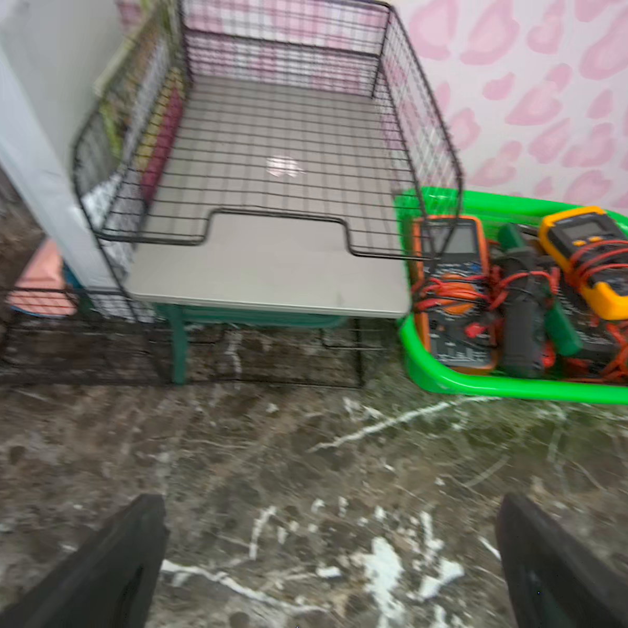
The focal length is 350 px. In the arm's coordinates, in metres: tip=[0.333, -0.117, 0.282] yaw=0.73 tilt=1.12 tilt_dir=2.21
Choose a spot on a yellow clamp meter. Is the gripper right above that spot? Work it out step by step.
Yellow clamp meter: at (611, 269)
Spot straight below the gripper: (275, 568)
Gap right in the image ≈ 0.315 m
Gap up in the image ≈ 0.232 m
Image right, in the arm's axes = (cos(yaw), sin(yaw)) = (cos(0.73), sin(0.73)) = (0.745, 0.667)
Image up, in the arm's axes = (-sin(yaw), cos(yaw)) = (-0.667, 0.745)
Move = gap right * image right + gap up * image up = 0.315 * (0.745, 0.667) + 0.232 * (-0.667, 0.745) = (0.080, 0.383) m
New position = tip + move = (0.333, -0.117) + (0.080, 0.383) = (0.413, 0.266) m
Length of the move = sqrt(0.080^2 + 0.383^2) = 0.391 m
Lined up (within 0.02 m)? 0.391 >= 0.02, so no
